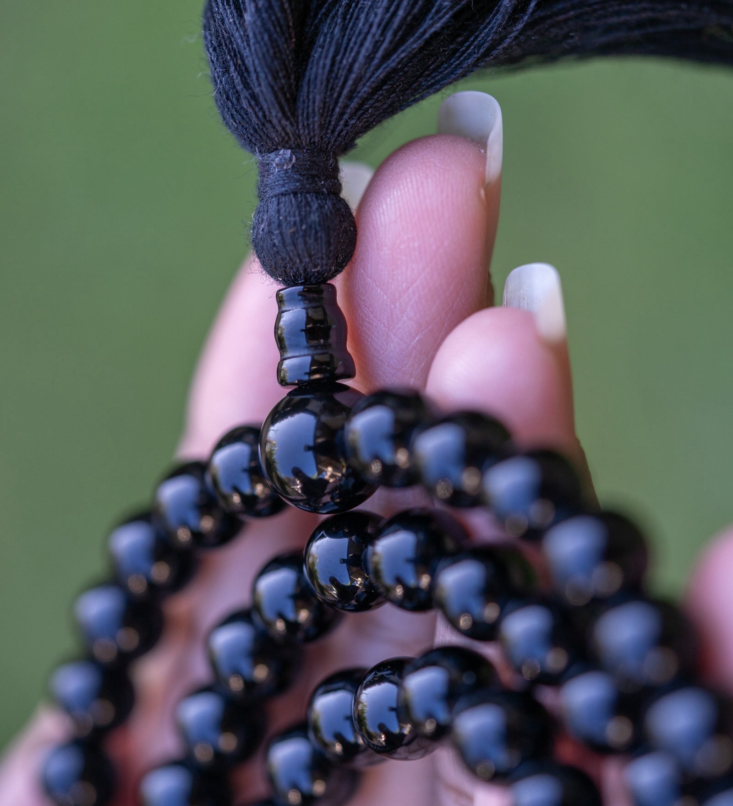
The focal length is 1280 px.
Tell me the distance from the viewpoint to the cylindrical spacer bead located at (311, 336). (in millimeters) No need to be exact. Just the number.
105
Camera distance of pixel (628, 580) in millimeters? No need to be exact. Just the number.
89
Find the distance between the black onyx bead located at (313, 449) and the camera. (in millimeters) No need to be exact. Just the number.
101
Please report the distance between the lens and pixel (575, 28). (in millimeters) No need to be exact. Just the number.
111
